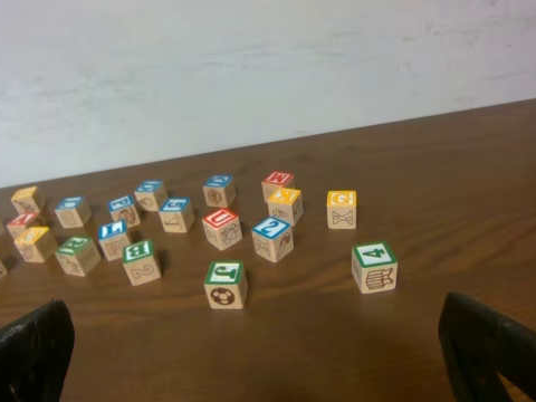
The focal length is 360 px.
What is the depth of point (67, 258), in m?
0.381
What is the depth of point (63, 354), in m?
0.086
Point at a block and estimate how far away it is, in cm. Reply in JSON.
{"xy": [375, 266], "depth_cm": 29.7}
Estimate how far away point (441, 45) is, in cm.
55.5
